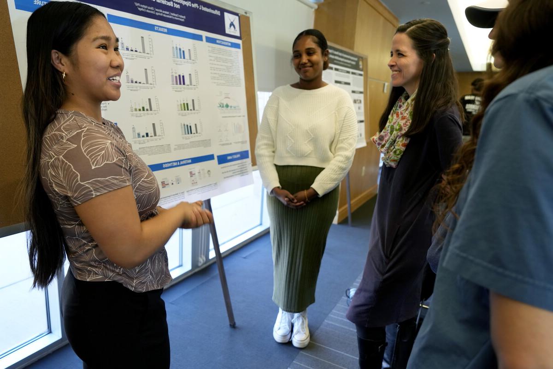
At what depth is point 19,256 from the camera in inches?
67.7

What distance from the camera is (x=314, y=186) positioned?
172cm

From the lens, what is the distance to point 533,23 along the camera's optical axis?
1.36 ft

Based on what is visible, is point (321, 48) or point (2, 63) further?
point (321, 48)

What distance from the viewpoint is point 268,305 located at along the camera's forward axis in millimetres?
2279

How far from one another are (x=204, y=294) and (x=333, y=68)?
2.24m

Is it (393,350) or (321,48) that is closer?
(393,350)

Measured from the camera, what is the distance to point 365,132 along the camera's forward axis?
12.9 feet

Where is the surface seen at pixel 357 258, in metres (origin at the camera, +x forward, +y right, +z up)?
(3.02, 0.74, -0.67)

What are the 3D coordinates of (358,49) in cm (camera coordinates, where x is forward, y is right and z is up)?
(390, 97, 158)

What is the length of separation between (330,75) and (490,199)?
2.85m

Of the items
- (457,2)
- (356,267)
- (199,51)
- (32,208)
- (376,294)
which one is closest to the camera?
(32,208)

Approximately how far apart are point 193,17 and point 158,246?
1.18 metres

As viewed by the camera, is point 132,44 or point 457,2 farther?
point 457,2

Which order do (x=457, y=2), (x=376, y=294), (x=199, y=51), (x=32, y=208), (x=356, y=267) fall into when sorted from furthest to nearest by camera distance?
(x=457, y=2) → (x=356, y=267) → (x=199, y=51) → (x=376, y=294) → (x=32, y=208)

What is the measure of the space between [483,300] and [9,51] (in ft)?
4.61

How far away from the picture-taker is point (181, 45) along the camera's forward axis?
60.0 inches

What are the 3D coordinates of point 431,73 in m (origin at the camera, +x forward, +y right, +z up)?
(1.24, 0.58, 0.41)

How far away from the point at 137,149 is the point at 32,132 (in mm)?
593

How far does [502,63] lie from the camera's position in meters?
0.50

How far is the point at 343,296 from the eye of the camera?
7.87 ft

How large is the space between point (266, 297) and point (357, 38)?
3.02 metres

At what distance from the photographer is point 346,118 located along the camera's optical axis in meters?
1.77
